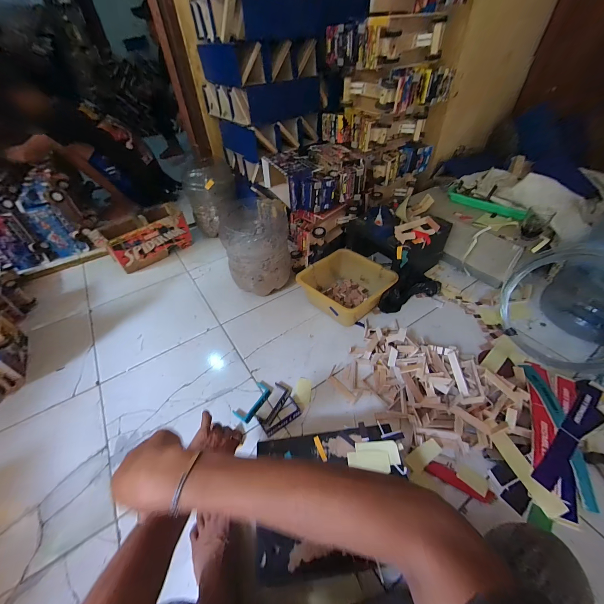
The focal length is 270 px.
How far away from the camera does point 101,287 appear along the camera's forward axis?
1.156 meters

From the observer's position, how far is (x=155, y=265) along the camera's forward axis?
1.241m

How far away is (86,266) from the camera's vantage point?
1275 mm

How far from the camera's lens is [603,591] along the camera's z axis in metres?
0.497

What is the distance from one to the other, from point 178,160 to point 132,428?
215.1 centimetres

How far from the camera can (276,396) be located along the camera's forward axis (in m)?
0.759

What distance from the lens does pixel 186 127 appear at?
132.6cm

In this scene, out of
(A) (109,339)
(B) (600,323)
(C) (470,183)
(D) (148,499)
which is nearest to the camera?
(D) (148,499)

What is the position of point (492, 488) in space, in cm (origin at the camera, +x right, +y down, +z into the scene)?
(41.4, 40.4, 59.3)

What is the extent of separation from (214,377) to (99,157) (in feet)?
4.417

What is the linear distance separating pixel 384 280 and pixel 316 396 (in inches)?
18.31

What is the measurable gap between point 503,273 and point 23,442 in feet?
4.972

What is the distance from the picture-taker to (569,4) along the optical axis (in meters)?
1.050

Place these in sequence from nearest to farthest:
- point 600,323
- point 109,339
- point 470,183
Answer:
point 600,323, point 109,339, point 470,183

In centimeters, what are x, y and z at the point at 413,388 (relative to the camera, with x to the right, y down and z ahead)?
(27.9, 21.4, 68.0)

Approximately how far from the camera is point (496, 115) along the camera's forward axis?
3.924 ft

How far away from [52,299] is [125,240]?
37.3cm

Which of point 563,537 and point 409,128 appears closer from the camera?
point 563,537

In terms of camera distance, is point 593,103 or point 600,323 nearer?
point 600,323

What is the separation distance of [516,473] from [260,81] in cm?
137.2

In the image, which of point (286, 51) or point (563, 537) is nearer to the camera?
point (563, 537)

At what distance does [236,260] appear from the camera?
944mm

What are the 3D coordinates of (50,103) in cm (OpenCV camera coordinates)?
(-114.4, -90.3, 124.1)
